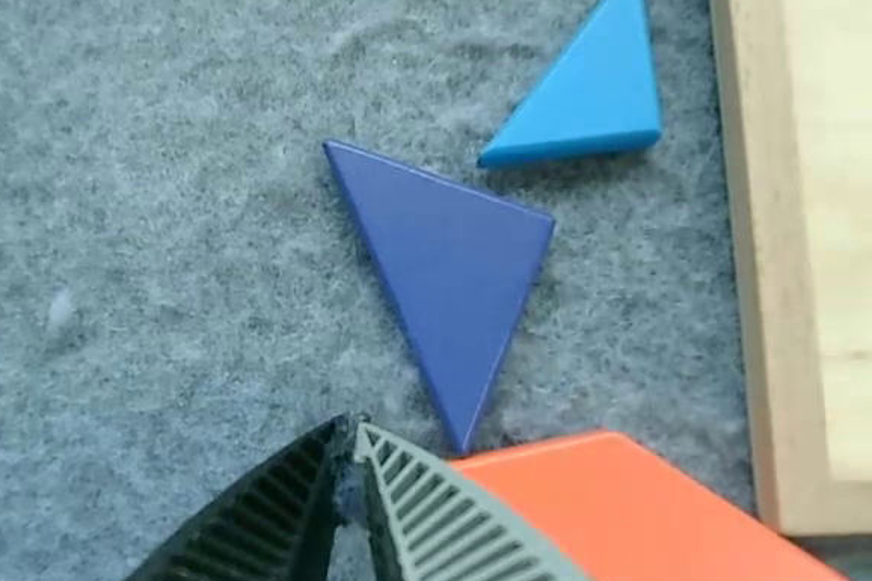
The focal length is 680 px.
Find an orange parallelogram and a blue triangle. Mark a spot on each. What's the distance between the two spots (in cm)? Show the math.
Orange parallelogram: pixel (667, 545), depth ~ 11.9 cm
Blue triangle: pixel (593, 104), depth ~ 12.7 cm
Gap across the image ~ 8.0 cm
Depth gap = 12.7 - 11.9 = 0.8 cm
Total distance = sqrt(gap across the image**2 + depth gap**2) = sqrt(8.0**2 + 0.8**2) = 8.0 cm
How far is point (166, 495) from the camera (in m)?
0.138
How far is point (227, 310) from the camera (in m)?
0.139
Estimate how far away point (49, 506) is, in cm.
13.9
